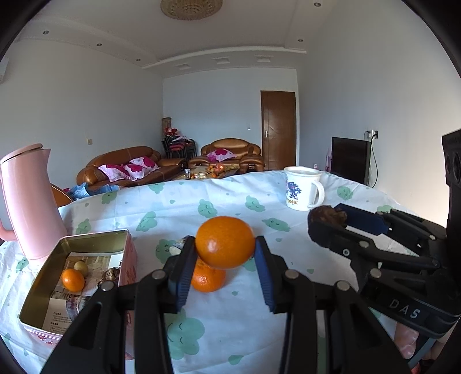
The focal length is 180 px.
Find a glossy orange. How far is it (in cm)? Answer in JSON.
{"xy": [224, 240], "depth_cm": 10.2}
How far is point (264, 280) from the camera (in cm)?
8.5
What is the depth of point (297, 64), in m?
3.121
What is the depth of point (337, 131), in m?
2.099
